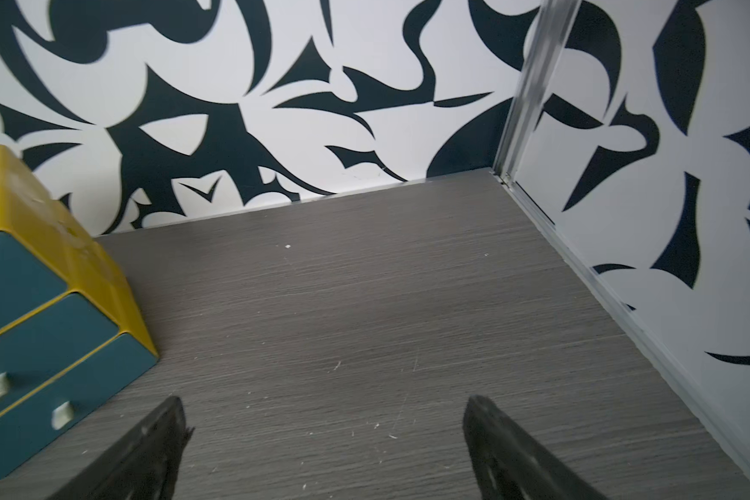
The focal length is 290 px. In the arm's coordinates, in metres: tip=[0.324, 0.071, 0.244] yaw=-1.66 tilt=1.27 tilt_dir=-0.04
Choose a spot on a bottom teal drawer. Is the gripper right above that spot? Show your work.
Bottom teal drawer: pixel (3, 445)
Where the gripper would land: below the picture
Gap right in the picture ≈ -0.376 m
Gap up in the picture ≈ 0.043 m
Picture right, in the arm's axes = (cos(yaw), sin(yaw)) = (cos(-1.66), sin(-1.66)) = (-0.089, -0.996)
Picture up, in the arm's axes = (-sin(yaw), cos(yaw)) = (0.996, -0.089)
Move = gap right × picture right + gap up × picture up = -0.376 × (-0.089, -0.996) + 0.043 × (0.996, -0.089) = (0.076, 0.371) m
New position = tip + move = (0.324, 0.071) + (0.076, 0.371) = (0.400, 0.442) m
Length of the move = √(0.076² + 0.371²) = 0.379 m
Lined up (within 0.02 m)? 0.379 ≥ 0.02, so no
